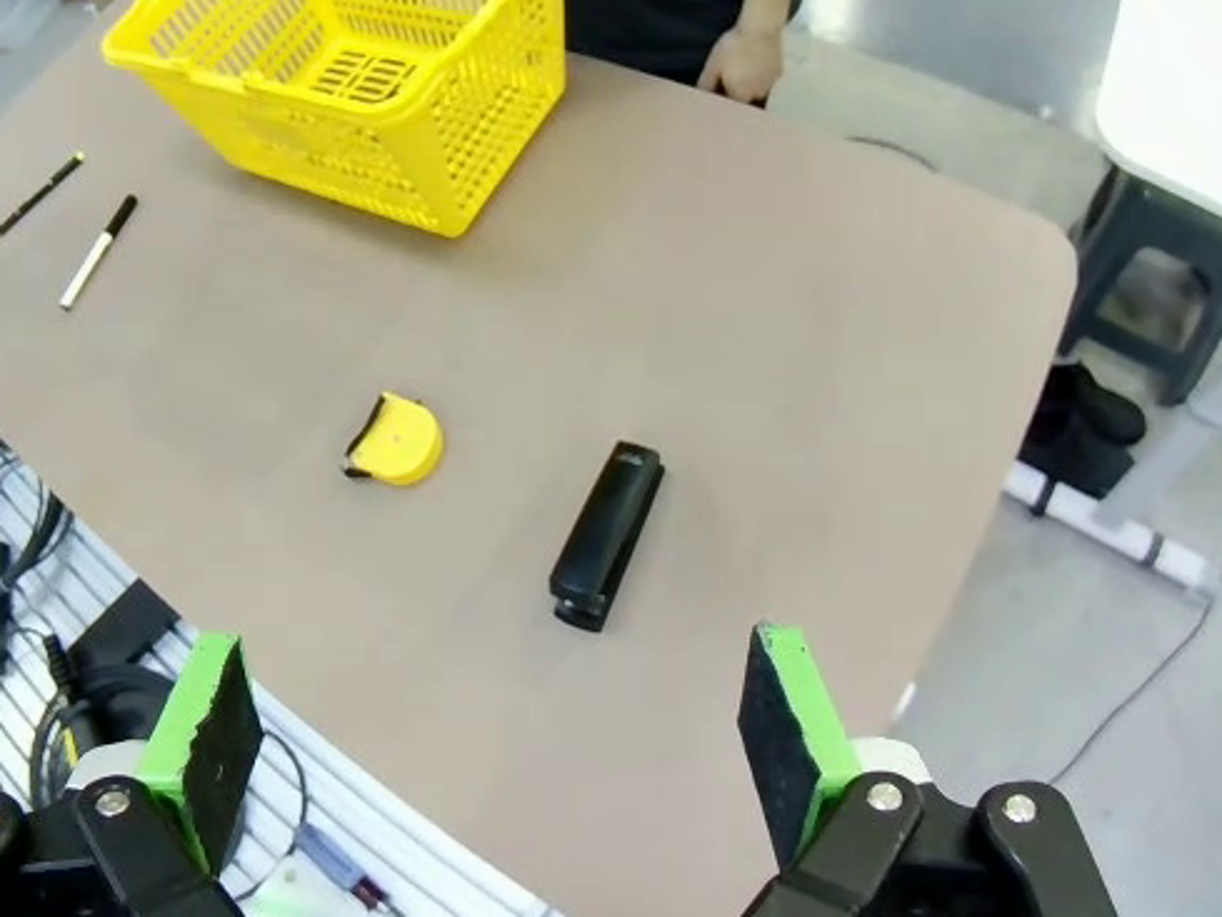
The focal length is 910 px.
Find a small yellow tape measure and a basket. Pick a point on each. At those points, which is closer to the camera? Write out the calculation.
Small yellow tape measure: pixel (398, 446), depth ≈ 62.3 cm
Basket: pixel (353, 33), depth ≈ 88.9 cm
Compare the depths: 62.3 < 88.9
Closer to the camera: small yellow tape measure
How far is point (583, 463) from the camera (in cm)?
61.0
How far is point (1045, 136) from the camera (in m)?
1.710
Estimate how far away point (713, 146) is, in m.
0.715
